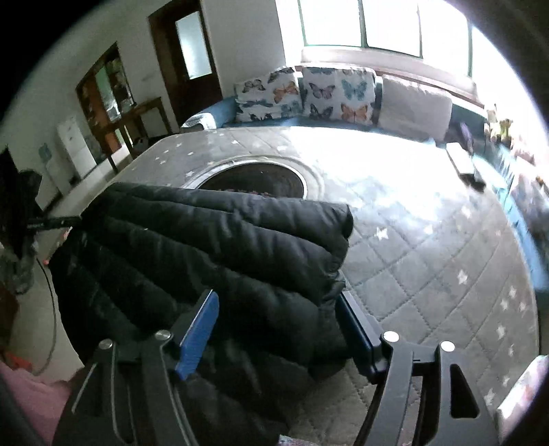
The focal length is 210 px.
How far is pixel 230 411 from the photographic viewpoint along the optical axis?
0.130m

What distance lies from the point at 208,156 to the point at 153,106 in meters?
2.413

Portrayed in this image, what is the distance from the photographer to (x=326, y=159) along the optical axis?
43.0cm

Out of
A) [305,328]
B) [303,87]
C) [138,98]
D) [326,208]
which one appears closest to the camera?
[305,328]

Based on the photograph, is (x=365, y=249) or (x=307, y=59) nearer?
(x=365, y=249)

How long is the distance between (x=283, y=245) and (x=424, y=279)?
19.9 cm

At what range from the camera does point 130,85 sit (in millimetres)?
1758

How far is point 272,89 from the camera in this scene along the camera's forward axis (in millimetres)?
1568

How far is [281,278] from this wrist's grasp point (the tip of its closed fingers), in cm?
4.3

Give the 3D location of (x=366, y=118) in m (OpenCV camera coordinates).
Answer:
(0.731, -0.914, 1.372)

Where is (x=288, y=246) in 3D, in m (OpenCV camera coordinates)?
(0.012, 0.011, 0.180)

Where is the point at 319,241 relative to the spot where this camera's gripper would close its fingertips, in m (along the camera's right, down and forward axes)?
(0.040, -0.029, 0.060)

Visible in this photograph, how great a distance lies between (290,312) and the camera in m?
0.158

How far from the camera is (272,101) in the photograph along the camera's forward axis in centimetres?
162.8

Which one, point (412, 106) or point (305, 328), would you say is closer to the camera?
point (305, 328)

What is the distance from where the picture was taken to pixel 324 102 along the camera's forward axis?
146.7 cm

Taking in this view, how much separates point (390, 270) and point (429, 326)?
9.4 centimetres

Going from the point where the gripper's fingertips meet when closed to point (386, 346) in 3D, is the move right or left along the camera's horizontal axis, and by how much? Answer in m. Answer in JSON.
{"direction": "right", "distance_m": 0.043}

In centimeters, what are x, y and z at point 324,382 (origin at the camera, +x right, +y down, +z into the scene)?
(4.5, 13.2, 14.9)

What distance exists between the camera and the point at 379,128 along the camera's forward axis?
4.453ft

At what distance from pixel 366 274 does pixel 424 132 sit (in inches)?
61.63

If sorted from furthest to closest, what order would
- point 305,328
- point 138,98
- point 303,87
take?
1. point 138,98
2. point 303,87
3. point 305,328

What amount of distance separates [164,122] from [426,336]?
302.8 cm

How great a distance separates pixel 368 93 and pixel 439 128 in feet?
2.039

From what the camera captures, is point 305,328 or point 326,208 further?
point 326,208

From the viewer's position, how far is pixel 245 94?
1.656 m

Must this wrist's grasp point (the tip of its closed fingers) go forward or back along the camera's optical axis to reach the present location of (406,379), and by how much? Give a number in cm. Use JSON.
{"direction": "back", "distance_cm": 8.4}
